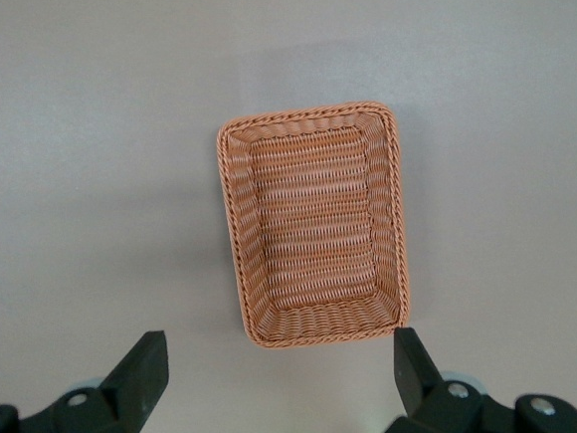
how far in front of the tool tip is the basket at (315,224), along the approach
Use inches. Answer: 17.1
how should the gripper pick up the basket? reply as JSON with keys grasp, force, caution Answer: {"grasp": "pinch one rim wall with one finger inside and one outside", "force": "light to moderate", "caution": "avoid crushing the weave and lift slowly to limit tilting"}
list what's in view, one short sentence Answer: An empty woven basket on a plain grey surface, plus two black gripper fingers at the bottom edge.
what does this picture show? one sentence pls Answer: A view from above of an empty, rectangular tan-orange wicker basket on a smooth grey surface, with dark gripper fingers coming in from the lower corners.
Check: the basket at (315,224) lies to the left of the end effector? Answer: No.
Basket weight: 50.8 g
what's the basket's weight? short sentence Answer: The basket weighs 50.8 g.
